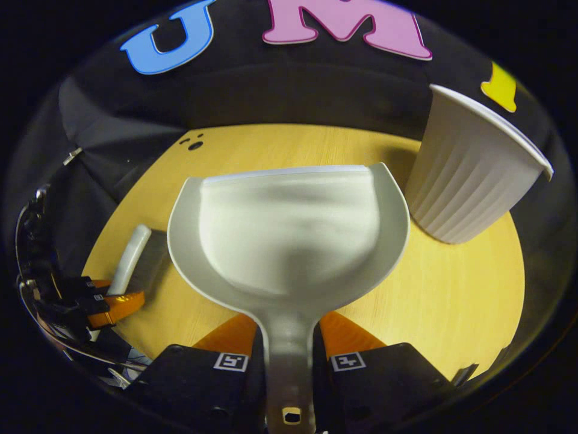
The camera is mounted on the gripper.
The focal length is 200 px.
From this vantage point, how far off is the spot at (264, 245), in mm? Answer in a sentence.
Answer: The depth is 164 millimetres.
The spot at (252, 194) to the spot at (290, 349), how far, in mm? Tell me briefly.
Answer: Just about 151 millimetres.
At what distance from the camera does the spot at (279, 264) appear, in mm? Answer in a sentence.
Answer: The camera is 155 millimetres from the spot at (279, 264).
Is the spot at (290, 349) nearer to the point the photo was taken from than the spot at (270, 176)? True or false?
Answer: true
